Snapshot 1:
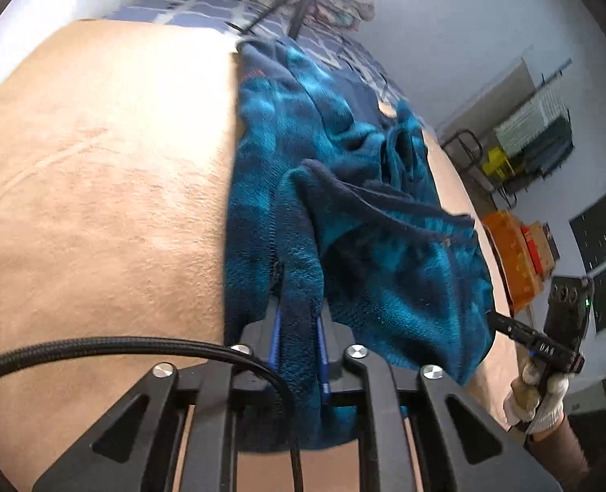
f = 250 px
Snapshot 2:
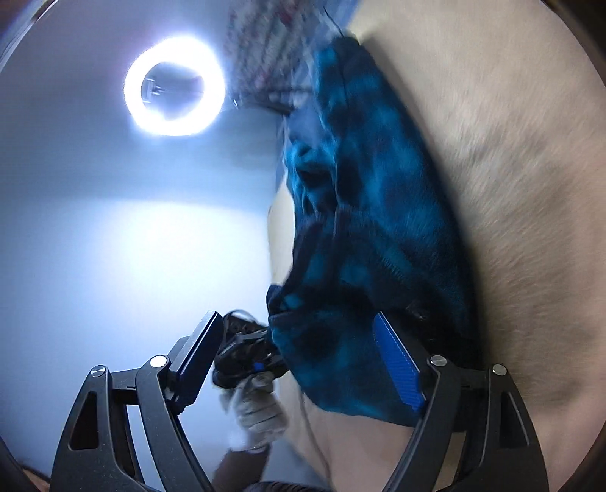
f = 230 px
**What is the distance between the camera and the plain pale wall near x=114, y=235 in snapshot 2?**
24.2 inches

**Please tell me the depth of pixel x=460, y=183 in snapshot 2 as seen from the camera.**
4.6 inches

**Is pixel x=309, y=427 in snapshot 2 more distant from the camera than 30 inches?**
No

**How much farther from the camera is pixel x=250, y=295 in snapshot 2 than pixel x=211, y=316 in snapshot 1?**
22.9 inches

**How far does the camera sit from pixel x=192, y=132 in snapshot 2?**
20.1 inches

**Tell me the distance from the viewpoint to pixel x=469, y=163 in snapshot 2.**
4.3 inches

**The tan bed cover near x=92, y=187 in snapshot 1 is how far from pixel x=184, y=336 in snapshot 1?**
4.3 inches

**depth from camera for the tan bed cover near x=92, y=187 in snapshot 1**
4.4 inches

